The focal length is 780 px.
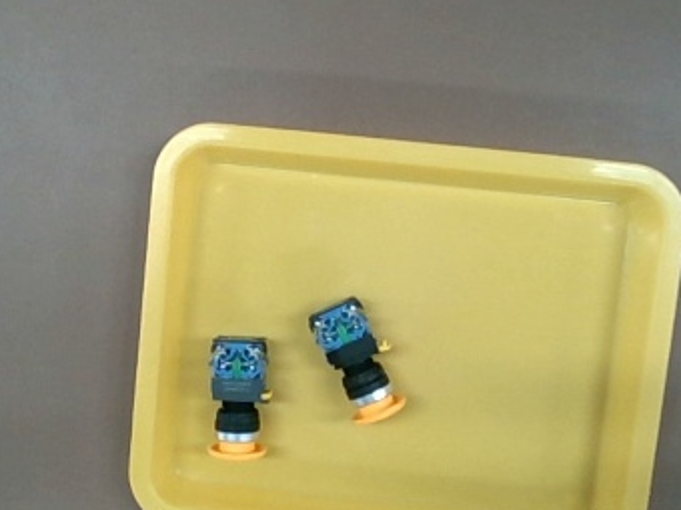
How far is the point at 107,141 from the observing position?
1.665 ft

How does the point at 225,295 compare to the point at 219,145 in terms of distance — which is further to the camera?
the point at 225,295

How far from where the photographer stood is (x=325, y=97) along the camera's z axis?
0.51 meters

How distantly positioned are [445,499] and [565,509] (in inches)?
3.14

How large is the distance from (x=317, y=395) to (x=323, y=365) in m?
0.02

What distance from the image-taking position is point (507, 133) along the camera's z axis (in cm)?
51.0

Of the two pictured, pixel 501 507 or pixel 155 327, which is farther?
pixel 501 507

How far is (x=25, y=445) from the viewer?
1.703 feet

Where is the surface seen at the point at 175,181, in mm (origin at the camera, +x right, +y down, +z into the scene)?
(-105, -47, 485)

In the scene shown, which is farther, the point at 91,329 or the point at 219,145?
the point at 91,329

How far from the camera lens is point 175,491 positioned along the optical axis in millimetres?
507

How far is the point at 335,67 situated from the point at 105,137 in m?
0.16

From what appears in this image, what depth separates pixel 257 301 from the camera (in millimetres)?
514

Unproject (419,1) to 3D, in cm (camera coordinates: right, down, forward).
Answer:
(5.0, -16.3, 50.5)

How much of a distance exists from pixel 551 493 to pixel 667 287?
6.11 inches

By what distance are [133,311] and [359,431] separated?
17.2 centimetres

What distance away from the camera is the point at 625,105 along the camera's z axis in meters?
0.51

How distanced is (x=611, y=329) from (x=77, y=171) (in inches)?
14.48

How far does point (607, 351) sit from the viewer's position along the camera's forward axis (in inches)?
20.40

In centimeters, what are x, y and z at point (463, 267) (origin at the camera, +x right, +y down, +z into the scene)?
(7.9, 0.8, 51.4)

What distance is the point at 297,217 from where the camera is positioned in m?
0.51
